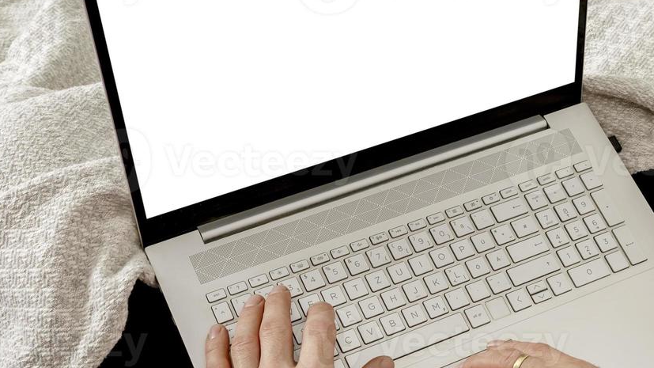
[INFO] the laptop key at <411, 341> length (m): 0.10
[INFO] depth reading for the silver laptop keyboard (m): 1.09
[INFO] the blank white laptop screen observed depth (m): 1.04
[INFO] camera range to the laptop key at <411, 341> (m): 1.06
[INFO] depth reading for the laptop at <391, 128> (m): 1.11
